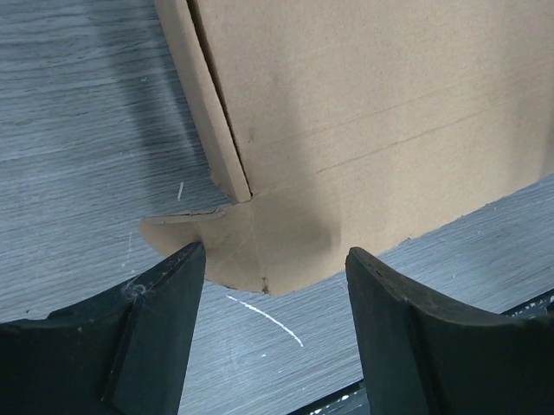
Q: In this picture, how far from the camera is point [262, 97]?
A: 0.121 meters.
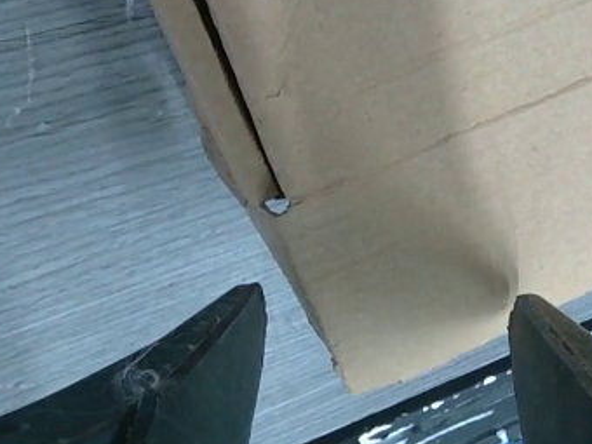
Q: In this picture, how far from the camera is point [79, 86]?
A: 0.167 meters.
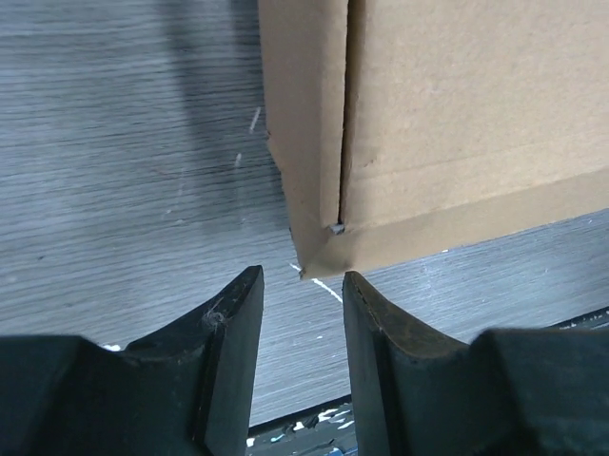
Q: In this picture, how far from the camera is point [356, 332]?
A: 0.105 meters.
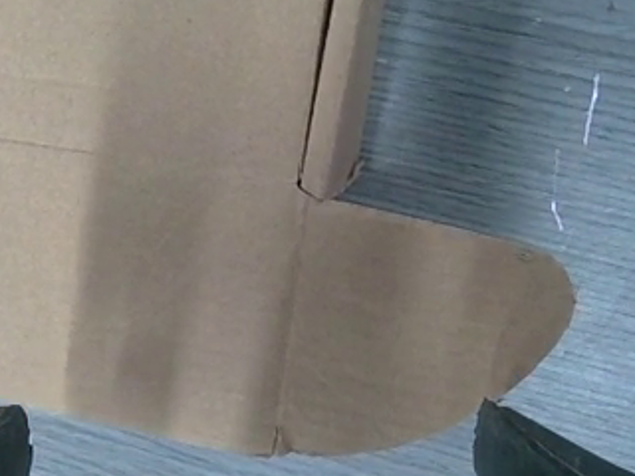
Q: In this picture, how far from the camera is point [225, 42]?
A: 0.147 meters.
